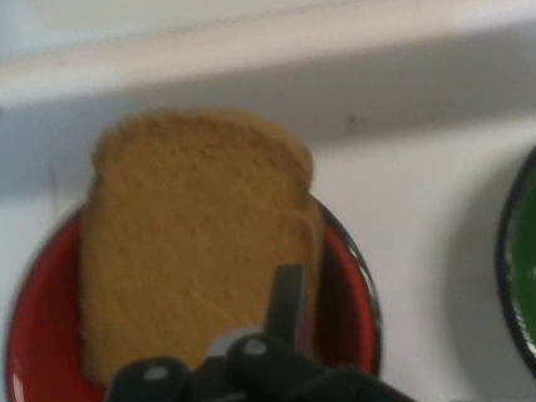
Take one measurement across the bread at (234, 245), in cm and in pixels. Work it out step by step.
True size ≈ 10.0 cm
Edges: (80, 249), (321, 243)
Apparent size = √((321 − 80)² + (249 − 243)²) = 241 px
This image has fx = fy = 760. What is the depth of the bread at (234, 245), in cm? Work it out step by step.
Depth = focal length × true size / apparent size = 760 × 10.0 / 241 = 31.5 cm
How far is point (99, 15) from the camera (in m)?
0.403
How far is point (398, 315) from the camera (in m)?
0.364
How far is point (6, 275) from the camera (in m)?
0.377
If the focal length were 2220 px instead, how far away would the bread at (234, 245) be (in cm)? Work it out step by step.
Depth = focal length × true size / apparent size = 2220 × 10.0 / 241 = 92.1 cm
